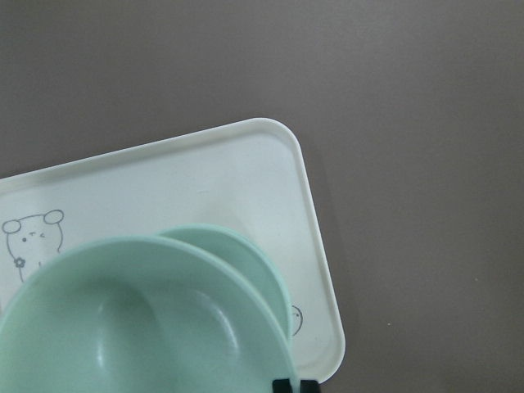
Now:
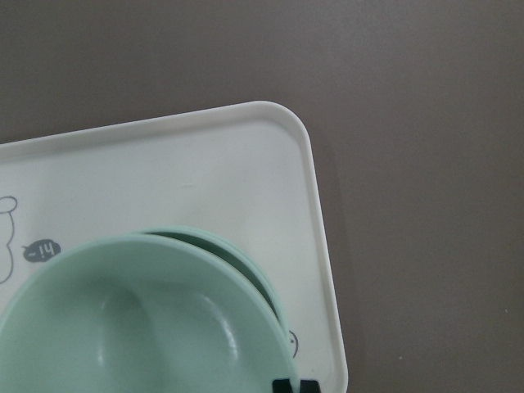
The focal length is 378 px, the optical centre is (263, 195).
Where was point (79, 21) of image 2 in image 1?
[103, 62]
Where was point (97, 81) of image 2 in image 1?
[122, 110]
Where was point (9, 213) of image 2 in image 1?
[57, 223]
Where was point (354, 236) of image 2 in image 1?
[343, 224]
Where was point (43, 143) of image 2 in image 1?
[82, 165]
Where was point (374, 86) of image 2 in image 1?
[352, 98]
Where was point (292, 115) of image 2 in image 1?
[284, 127]
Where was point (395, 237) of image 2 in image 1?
[377, 223]
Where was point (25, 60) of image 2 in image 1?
[62, 97]
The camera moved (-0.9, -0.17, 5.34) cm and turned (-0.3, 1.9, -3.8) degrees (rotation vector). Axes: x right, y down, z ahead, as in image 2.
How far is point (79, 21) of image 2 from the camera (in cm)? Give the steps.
In image 1: (103, 62)
Lens distortion: small
Without the rotation = (103, 62) rotated by (0.3, -1.9, 3.8) degrees = (97, 47)
Shift in y = 47 - 21 = 26 px
Pixels from centre = 47 - 195 = -148 px
Depth = (focal length * move down - pixels from centre * move ahead) / shift = (378 * (-0.17) - (-148) * 5.34) / 26 = (-64.26 - (-790.32)) / 26 = 726.06 / 26 = 27.9 cm
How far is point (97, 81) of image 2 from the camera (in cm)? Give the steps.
In image 1: (122, 110)
Lens distortion: small
Without the rotation = (122, 110) rotated by (0.3, -1.9, 3.8) degrees = (113, 97)
Shift in x = 113 - 97 = 16 px
Pixels from centre = 113 - 263 = -150 px
Depth = (focal length * move right - pixels from centre * move ahead) / shift = (378 * (-0.9) - (-150) * 5.34) / 16 = (-340.2 - (-801)) / 16 = 460.8 / 16 = 28.8 cm
